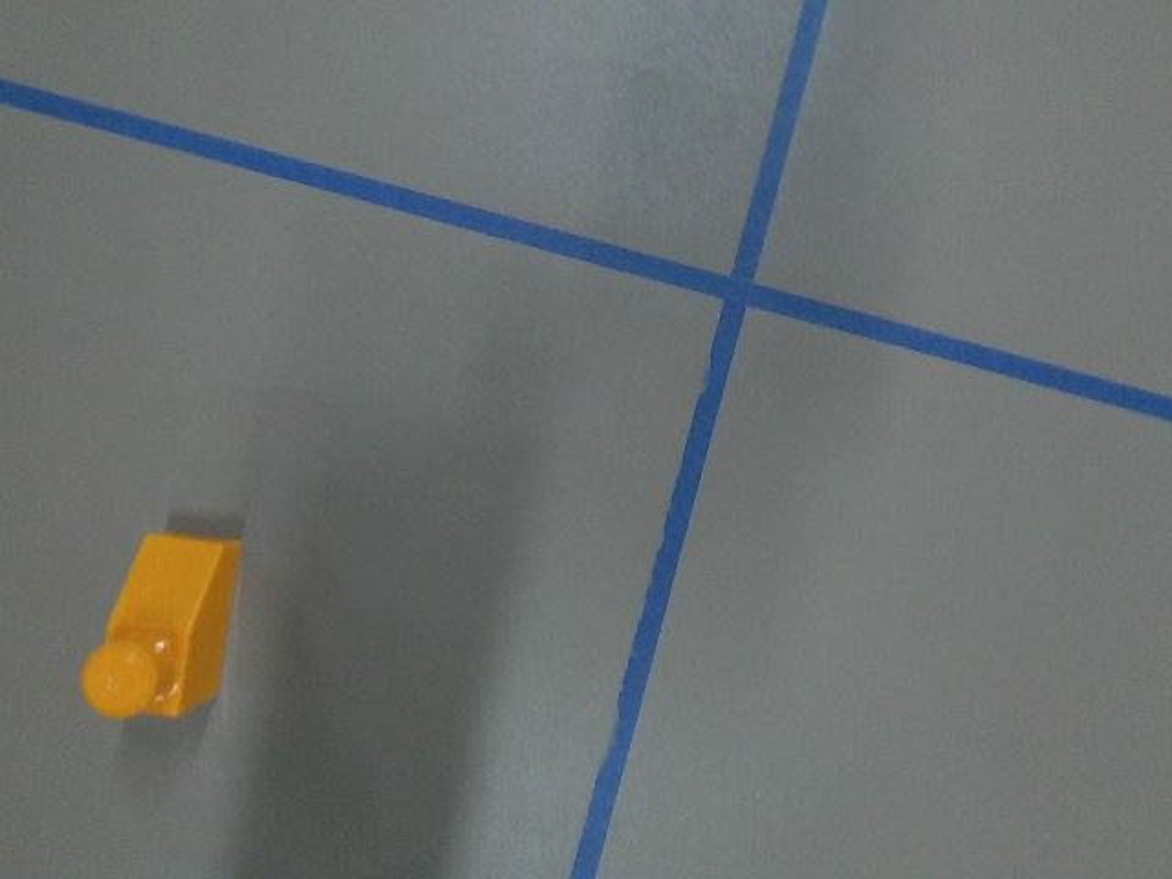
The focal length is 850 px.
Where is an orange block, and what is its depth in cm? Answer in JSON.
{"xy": [156, 663], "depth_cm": 30.0}
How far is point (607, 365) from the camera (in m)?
0.360
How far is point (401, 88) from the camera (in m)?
0.365
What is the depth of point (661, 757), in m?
0.352
